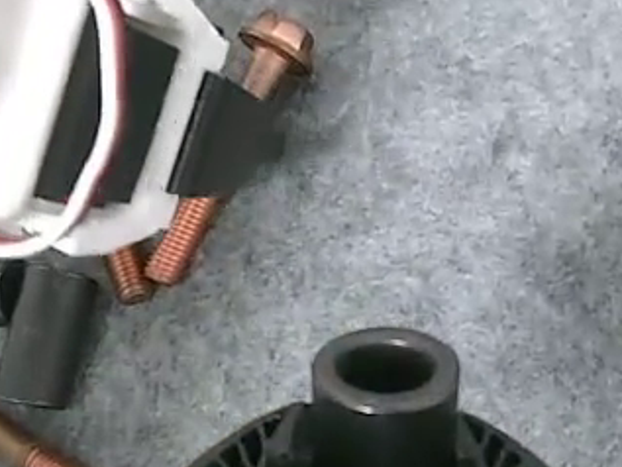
<question>camera to the spot at (134,103) longer than camera to the spot at (528,181)? Reply YES or NO.</question>
<answer>NO</answer>
<question>depth check: the spot at (320,289) vs the spot at (177,144), which is farther</question>
<answer>The spot at (320,289), I'd say.</answer>
<question>Where along the depth axis is the spot at (424,234), counting from the camera?</question>
<answer>Its depth is about 0.220 metres.</answer>
